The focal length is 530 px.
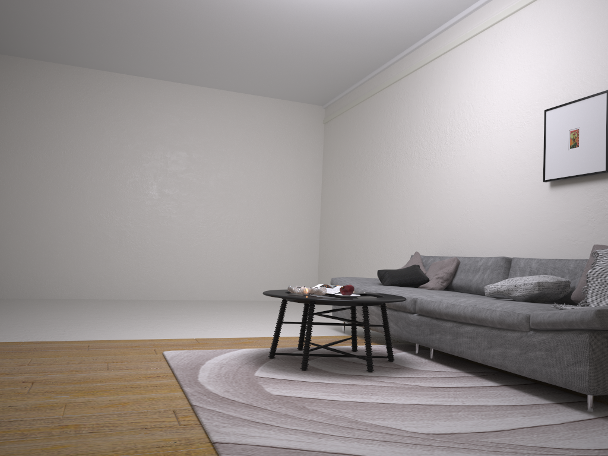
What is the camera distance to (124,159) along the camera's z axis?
750 centimetres

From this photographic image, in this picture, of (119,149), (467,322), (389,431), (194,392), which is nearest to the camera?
(389,431)

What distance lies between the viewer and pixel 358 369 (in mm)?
3188

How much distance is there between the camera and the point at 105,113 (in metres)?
7.43

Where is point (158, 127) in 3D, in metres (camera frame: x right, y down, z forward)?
(-2.44, -1.48, 7.69)

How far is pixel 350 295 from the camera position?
130 inches

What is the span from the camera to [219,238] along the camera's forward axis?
26.2 feet

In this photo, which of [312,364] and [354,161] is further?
[354,161]

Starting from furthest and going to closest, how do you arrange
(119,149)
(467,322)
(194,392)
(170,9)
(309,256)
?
1. (309,256)
2. (119,149)
3. (170,9)
4. (467,322)
5. (194,392)

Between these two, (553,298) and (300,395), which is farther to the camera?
(553,298)

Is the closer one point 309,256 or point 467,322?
point 467,322

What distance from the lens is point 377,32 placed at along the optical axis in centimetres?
584

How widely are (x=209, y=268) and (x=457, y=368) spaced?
5.23 m

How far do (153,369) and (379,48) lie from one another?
4681mm

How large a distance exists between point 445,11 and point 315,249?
4357mm

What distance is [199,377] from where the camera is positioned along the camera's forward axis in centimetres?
282

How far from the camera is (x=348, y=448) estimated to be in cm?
184

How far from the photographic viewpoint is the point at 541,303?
10.4 feet

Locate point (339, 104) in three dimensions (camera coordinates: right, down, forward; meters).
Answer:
(0.22, -1.93, 8.17)

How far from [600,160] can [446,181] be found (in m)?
1.89

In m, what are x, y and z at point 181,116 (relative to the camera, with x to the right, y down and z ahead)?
(-2.13, -1.67, 7.83)

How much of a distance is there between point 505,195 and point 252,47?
3.60 metres

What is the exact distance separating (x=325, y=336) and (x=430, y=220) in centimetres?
189
